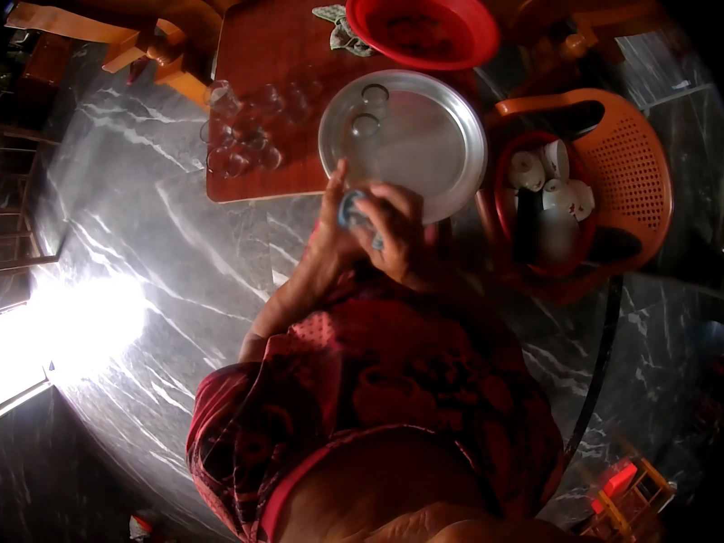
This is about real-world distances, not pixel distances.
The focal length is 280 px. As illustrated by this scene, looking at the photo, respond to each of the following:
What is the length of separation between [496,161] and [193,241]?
3.569 feet

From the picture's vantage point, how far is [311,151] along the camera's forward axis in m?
0.494

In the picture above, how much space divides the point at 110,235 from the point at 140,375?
0.786m

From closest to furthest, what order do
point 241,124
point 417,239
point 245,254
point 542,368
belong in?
point 417,239
point 241,124
point 245,254
point 542,368

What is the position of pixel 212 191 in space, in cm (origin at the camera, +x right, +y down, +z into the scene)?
(-30.1, -16.6, 49.3)

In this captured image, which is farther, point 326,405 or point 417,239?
point 417,239

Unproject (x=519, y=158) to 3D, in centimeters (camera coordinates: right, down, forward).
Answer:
(36.8, -25.5, 52.7)

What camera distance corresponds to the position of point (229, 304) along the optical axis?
39.86 inches

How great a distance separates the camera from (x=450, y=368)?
25.8 cm

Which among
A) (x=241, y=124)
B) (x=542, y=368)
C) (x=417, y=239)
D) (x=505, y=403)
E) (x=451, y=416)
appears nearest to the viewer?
(x=451, y=416)

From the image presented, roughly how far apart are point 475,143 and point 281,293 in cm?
44.1

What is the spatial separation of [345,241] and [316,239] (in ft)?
0.121

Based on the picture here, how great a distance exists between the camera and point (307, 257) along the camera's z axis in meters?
0.358

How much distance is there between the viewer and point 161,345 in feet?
3.450

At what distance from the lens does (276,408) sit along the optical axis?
0.701ft

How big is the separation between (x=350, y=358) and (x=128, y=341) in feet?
4.861

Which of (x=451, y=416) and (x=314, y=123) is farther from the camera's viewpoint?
(x=314, y=123)

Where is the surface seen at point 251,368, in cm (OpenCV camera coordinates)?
(-12.1, 10.8, 27.9)

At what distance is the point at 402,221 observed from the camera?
0.962 ft

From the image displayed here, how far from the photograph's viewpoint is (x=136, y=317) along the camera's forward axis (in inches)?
40.81

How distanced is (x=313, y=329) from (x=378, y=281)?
0.143m

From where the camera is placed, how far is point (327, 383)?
0.774ft

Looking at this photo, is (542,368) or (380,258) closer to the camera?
(380,258)
